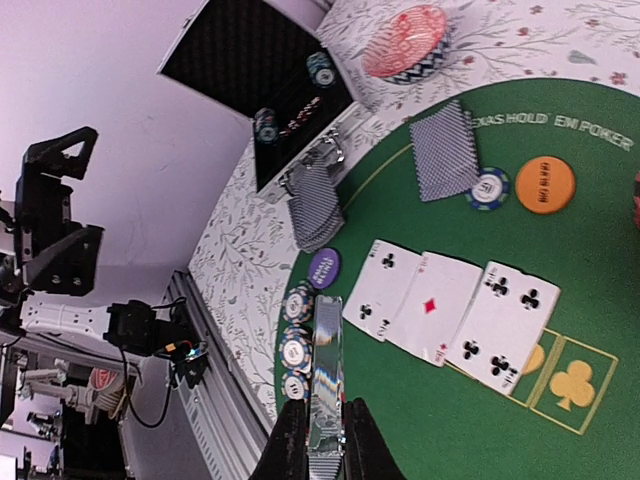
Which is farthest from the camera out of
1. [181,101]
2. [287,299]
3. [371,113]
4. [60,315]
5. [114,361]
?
[114,361]

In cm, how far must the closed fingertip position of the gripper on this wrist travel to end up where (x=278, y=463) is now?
3.4

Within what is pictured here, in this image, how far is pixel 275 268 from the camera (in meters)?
0.456

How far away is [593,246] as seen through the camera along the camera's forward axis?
186 millimetres

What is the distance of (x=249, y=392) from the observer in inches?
16.13

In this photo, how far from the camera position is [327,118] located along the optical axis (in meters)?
0.422

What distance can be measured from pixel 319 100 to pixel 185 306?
464mm

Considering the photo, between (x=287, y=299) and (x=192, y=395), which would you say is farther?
(x=192, y=395)

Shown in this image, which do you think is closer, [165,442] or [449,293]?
[449,293]

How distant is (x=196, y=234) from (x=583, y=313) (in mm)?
744

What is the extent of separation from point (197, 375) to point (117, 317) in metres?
0.164

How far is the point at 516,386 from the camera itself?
0.197m

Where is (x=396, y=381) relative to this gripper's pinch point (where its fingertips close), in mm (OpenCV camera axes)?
(62, 70, 176)

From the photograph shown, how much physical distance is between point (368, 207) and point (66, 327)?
518 mm

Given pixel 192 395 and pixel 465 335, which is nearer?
pixel 465 335

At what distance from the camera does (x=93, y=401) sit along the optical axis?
749 mm

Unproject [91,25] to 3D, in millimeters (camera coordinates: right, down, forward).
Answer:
(-442, -407, 461)

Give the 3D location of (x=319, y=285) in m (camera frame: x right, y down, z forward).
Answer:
(-0.003, 0.052, 0.373)

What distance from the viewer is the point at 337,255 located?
0.369 metres

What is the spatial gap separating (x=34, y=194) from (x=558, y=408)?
17.38 inches

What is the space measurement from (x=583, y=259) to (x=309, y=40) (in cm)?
51.5

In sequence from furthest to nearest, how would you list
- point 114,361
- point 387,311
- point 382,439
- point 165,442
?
1. point 114,361
2. point 165,442
3. point 387,311
4. point 382,439

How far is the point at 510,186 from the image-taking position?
0.249 metres

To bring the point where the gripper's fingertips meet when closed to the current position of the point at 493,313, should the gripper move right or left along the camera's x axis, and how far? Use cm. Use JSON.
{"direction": "right", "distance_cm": 12.6}

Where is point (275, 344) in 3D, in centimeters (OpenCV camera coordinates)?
(-5.7, 13.0, 40.3)

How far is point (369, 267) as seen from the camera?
13.12 inches

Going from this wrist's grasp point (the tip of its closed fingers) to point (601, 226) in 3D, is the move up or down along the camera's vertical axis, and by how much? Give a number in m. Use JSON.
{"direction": "up", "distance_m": 0.061}
